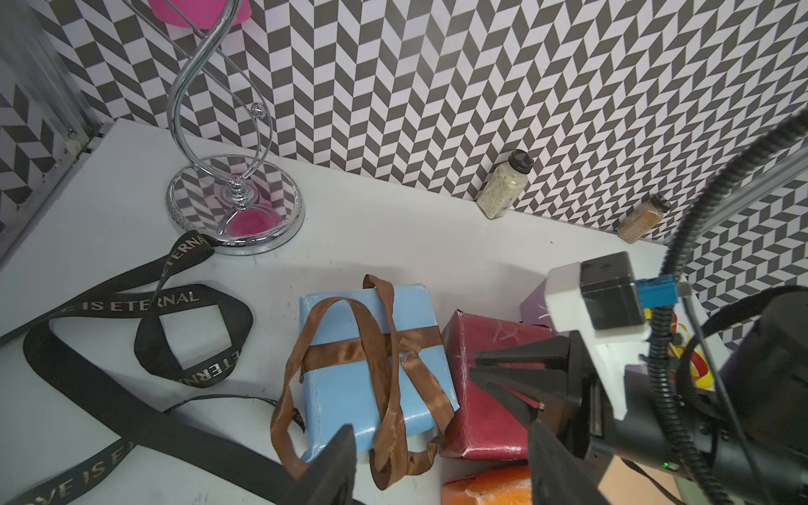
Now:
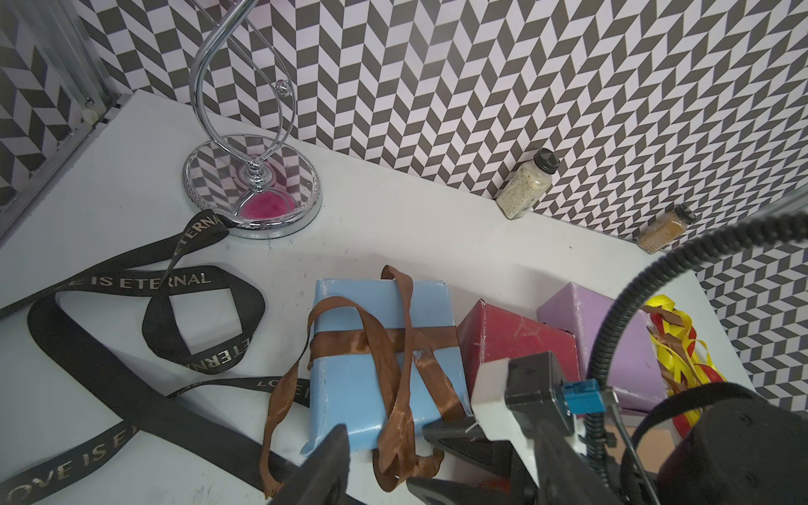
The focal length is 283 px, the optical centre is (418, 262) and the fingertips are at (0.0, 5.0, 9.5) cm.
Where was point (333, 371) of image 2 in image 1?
[323, 383]
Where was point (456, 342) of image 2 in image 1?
[440, 341]
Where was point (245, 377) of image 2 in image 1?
[236, 391]
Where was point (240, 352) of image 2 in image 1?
[231, 364]
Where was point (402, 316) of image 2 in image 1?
[386, 322]
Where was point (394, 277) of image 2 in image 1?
[375, 285]
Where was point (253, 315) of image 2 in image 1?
[241, 329]
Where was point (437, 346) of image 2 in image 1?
[421, 347]
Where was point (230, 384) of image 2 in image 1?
[223, 396]
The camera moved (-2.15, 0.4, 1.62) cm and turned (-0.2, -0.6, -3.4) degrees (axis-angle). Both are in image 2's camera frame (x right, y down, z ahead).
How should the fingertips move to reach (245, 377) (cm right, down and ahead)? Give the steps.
Same point in image 1: (236, 391)
Lens distortion: small, but non-square pixels can throw off triangulation
Estimated depth ≈ 26.7 cm
Right of the camera ≈ -16.5 cm
Down from the camera ≈ 10.1 cm
From the fingertips = (right, down, depth) - fingertips = (-16.5, 10.1, 26.7) - (0.0, 5.0, 9.5) = (-16.5, 5.1, 17.2) cm
Is that point where the fingertips would close? no
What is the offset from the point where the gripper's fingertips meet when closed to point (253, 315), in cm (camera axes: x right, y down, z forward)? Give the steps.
Same point in image 1: (241, 329)
Lens distortion: small
With the camera's turn undone = (241, 329) rotated by (0.2, 0.6, 3.4) degrees = (242, 317)
Parallax in x = 242 - 253 = -11 px
Pixels from centre = 242 - 418 = -176 px
Depth = (focal length * move right - pixels from centre * move ahead) / parallax = (283 * (-2.15) - (-176) * 1.62) / (-11) = (-608.45 - (-285.12)) / (-11) = -323.33 / (-11) = 29.4 cm
Right of the camera ≈ -17.3 cm
Down from the camera ≈ 5.2 cm
From the fingertips = (right, down, depth) - fingertips = (-17.3, 5.2, 29.4) - (0.0, 5.0, 9.5) = (-17.3, 0.2, 19.9) cm
Is that point where the fingertips would close? no
